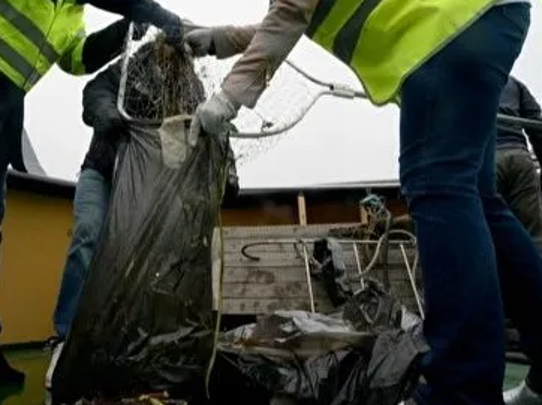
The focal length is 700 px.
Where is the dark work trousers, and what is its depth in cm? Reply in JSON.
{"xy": [481, 239], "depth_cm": 141.2}
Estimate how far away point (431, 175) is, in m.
1.45
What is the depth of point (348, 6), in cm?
156.8
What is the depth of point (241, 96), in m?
1.58
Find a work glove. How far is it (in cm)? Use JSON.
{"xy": [213, 117], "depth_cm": 158.2}
